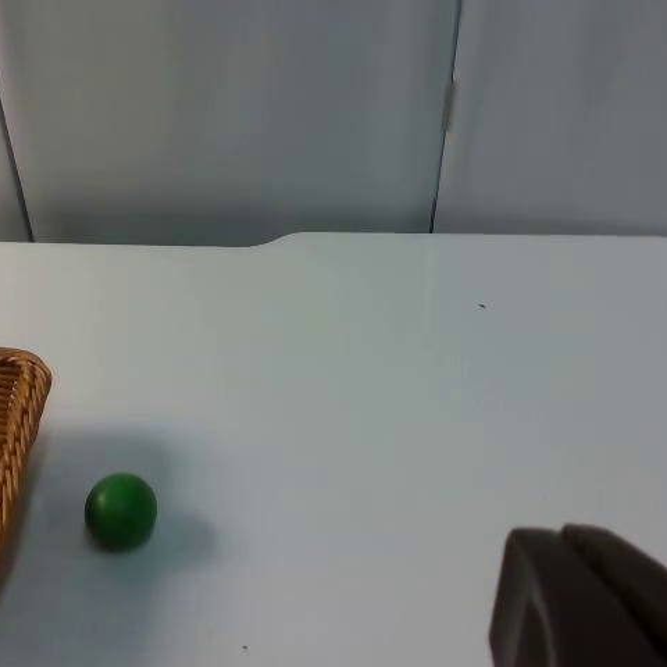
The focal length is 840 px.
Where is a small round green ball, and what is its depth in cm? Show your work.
Pixel: (122, 510)
Opposite edges: (121, 473), (121, 553)
Span in the image = 553 - 473 = 80 px
True span ≈ 4.8 cm
Distance = focal length * true span / span in the image = 840 * 4.8 / 80 = 50.4 cm
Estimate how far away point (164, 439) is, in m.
0.59
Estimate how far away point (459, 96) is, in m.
0.74
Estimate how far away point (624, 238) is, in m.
0.77
